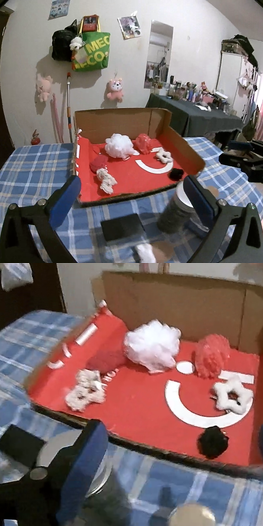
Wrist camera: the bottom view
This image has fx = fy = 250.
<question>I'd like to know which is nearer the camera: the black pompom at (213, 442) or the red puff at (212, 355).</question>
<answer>black pompom</answer>
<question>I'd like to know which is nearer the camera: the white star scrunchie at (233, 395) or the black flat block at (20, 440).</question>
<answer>black flat block</answer>
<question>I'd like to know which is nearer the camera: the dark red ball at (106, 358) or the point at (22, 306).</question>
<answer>dark red ball at (106, 358)</answer>
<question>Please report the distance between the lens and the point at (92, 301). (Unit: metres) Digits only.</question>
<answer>1.714</answer>
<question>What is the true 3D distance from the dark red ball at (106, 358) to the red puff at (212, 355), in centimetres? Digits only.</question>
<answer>17.8</answer>
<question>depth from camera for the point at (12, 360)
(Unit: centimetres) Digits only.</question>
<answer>51.0</answer>
